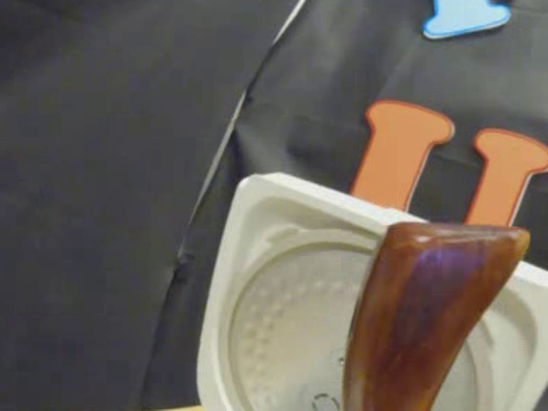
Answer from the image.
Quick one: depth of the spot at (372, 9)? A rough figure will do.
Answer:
85 centimeters
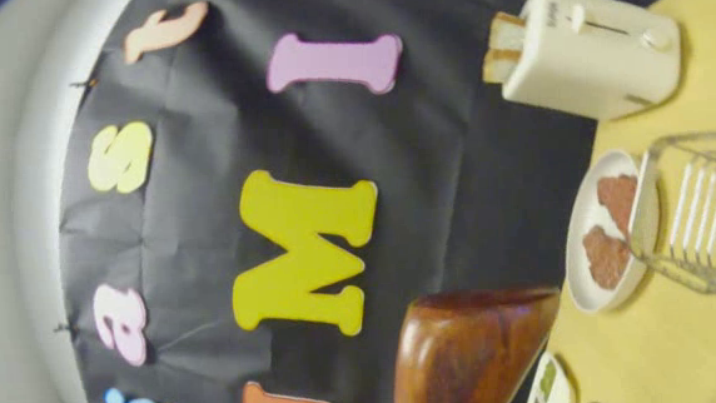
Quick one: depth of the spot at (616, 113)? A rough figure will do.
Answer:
43 centimeters
